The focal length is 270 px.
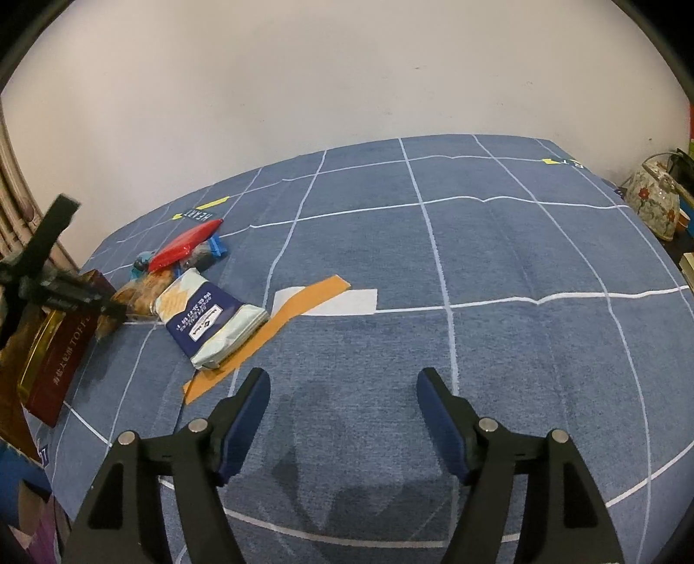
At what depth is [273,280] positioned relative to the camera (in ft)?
0.674

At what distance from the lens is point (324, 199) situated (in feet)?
0.925

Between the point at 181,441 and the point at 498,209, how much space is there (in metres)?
0.267

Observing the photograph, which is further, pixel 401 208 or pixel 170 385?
pixel 401 208

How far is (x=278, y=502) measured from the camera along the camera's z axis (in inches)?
3.81

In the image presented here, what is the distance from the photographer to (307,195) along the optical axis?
30.0cm

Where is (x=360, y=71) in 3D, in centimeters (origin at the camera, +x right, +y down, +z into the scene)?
(2.8, -35.8, 30.2)

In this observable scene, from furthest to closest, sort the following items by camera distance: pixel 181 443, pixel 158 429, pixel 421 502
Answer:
pixel 158 429
pixel 421 502
pixel 181 443

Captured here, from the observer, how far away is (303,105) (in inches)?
14.04

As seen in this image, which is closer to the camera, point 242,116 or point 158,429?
point 158,429

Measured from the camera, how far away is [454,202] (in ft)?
0.729

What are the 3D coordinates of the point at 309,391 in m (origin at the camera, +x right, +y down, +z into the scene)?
(-0.017, 0.049, 0.135)

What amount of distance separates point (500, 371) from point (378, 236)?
14.0 centimetres

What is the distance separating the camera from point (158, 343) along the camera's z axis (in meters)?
0.191

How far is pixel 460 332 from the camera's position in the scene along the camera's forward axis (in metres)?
0.136

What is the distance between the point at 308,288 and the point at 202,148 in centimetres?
45.7

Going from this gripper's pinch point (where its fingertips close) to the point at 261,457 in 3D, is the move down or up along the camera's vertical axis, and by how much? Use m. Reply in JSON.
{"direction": "down", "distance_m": 0.043}

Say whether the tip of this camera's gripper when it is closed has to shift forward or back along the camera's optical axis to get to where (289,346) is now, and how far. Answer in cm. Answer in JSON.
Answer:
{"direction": "forward", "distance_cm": 2.9}

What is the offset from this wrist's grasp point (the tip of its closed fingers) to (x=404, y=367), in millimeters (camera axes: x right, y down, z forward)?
(31, -2, 3)

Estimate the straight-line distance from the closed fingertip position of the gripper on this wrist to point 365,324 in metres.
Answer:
0.037

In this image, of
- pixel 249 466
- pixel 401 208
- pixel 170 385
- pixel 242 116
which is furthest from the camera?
pixel 242 116

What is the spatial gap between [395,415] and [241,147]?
508 mm

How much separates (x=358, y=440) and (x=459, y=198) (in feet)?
0.734

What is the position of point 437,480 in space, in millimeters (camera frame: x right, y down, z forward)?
(41, 77, 90)

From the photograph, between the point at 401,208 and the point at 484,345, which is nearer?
the point at 484,345

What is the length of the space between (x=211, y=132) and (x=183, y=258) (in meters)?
0.333

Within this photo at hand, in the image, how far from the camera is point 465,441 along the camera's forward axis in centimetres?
6.4
